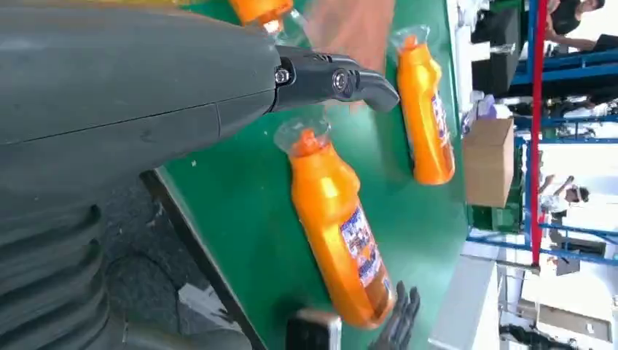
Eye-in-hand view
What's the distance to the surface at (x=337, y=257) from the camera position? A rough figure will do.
It's roughly 35 centimetres from the lens.
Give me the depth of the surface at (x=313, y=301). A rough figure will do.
It's about 40 centimetres away.
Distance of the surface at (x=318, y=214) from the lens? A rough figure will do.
The surface at (x=318, y=214) sits about 33 centimetres away.
